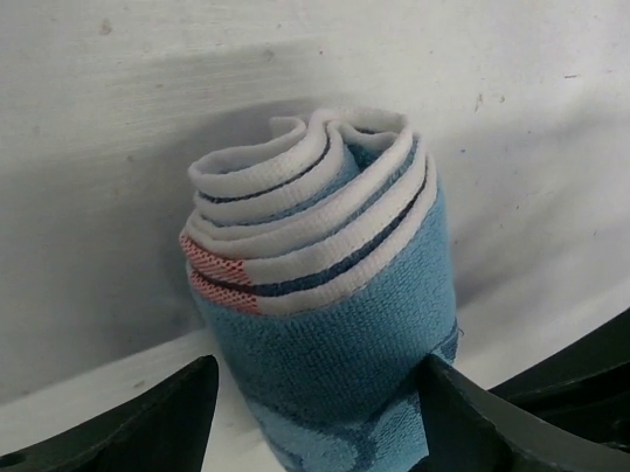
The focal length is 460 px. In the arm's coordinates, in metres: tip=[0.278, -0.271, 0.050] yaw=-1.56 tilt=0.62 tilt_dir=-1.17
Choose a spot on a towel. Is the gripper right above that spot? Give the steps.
Towel: pixel (315, 242)
Where the gripper would land: (319, 359)
Error right in the picture ≈ -0.007 m
Error up in the picture ≈ 0.052 m
Picture right, in the arm's axes = (cos(yaw), sin(yaw)) = (cos(-1.56), sin(-1.56)) = (0.011, -1.000)
Picture up, in the arm's axes = (-sin(yaw), cos(yaw)) = (1.000, 0.011)
Move = error right · picture right + error up · picture up = -0.007 · (0.011, -1.000) + 0.052 · (1.000, 0.011) = (0.052, 0.008) m
Goal = tip + move = (0.278, -0.271) + (0.052, 0.008) = (0.330, -0.263) m
Length of the move = √(0.052² + 0.008²) = 0.053 m
Lined up (within 0.02 m)? 0.053 ≥ 0.02, so no
